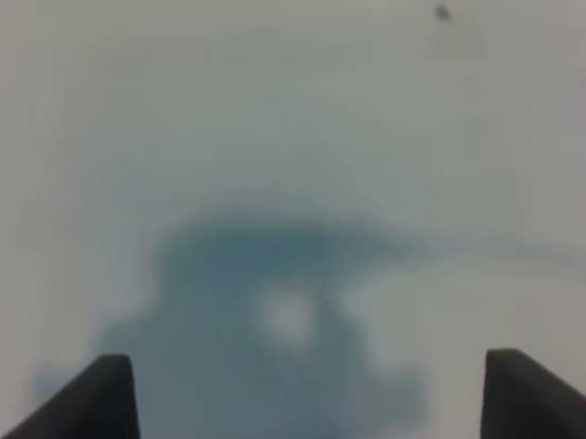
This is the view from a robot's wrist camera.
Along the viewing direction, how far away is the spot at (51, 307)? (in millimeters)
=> approximately 331 millimeters
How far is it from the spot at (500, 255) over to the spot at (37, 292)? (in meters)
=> approximately 0.253 meters
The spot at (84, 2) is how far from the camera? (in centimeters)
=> approximately 37.9 centimeters
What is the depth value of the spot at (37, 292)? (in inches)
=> approximately 13.1 inches
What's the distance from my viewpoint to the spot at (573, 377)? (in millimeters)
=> approximately 344 millimeters
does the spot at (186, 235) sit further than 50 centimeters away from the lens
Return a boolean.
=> false
